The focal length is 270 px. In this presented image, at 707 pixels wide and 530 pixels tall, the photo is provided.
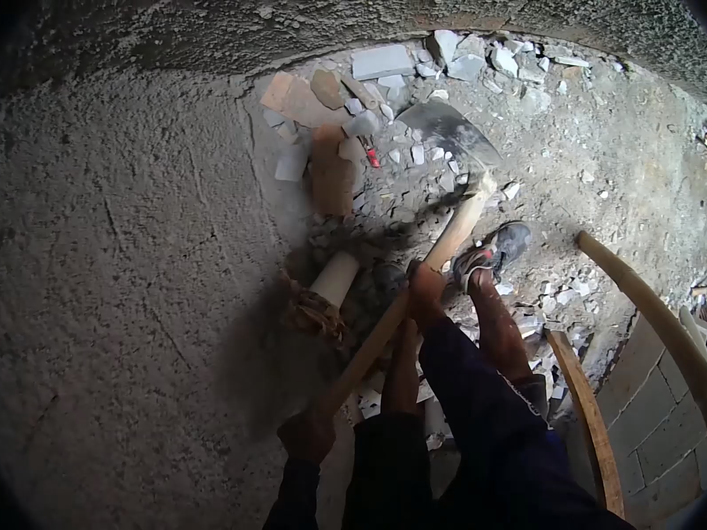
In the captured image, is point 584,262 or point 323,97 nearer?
point 323,97

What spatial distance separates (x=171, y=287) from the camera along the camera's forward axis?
364 millimetres

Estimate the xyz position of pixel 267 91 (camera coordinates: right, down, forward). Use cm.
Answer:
(-23.2, -46.0, 59.2)

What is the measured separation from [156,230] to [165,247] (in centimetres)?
3.4

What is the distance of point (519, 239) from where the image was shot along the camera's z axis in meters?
0.657

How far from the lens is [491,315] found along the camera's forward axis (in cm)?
56.8

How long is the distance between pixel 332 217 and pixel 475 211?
43.5 cm

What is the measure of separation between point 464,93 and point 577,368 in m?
0.894

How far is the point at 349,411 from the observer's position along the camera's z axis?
116.2 centimetres

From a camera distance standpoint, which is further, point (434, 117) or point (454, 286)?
point (454, 286)

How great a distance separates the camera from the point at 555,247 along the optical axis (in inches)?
24.60

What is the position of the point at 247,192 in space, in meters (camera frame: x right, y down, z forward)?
(-0.251, -0.170, 0.591)

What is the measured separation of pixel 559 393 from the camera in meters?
0.957

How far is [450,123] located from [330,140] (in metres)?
0.289

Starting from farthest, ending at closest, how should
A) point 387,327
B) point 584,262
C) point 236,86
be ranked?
point 584,262 → point 236,86 → point 387,327

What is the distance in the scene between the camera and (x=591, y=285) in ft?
2.191

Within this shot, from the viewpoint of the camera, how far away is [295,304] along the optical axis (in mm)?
562

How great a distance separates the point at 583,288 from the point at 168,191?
1134 mm

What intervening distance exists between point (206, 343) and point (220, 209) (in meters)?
0.263

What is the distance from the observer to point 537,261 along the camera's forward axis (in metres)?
0.678

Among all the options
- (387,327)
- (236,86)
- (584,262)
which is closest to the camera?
(387,327)

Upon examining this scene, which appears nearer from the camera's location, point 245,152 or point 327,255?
point 245,152

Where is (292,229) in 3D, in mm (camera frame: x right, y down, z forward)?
(-181, -106, 793)
